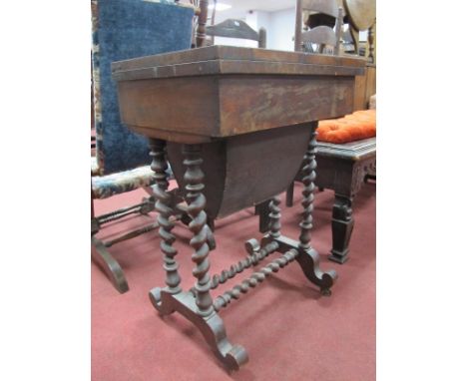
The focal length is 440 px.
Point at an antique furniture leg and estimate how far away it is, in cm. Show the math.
Position in the image: (200, 243)
Edges: (162, 142), (228, 367)
Apparent span = sqrt((228 - 162)^2 + (367 - 142)^2) = 234 px
Physical span ≈ 66.4 cm
Depth = focal length * physical span / apparent span = 440 * 66.4 / 234 = 124.9 cm
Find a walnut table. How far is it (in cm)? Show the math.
Position in the image: (234, 160)
Edges: (223, 363), (243, 49)
Apparent span = sqrt((243 - 223)^2 + (363 - 49)^2) = 315 px
Physical span ≈ 82.1 cm
Depth = focal length * physical span / apparent span = 440 * 82.1 / 315 = 114.7 cm
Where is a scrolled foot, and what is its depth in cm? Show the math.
Position in the image: (223, 343)
Edges: (205, 319), (239, 366)
Apparent span = sqrt((239 - 205)^2 + (366 - 319)^2) = 58 px
Physical span ≈ 16.3 cm
Depth = focal length * physical span / apparent span = 440 * 16.3 / 58 = 123.7 cm
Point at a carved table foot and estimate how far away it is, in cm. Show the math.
Position in the image: (205, 327)
Edges: (159, 289), (244, 363)
Apparent span = sqrt((244 - 159)^2 + (363 - 289)^2) = 113 px
Physical span ≈ 32.1 cm
Depth = focal length * physical span / apparent span = 440 * 32.1 / 113 = 125.0 cm
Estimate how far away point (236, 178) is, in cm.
118.2
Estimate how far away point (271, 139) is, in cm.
124.3
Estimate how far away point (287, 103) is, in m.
1.104
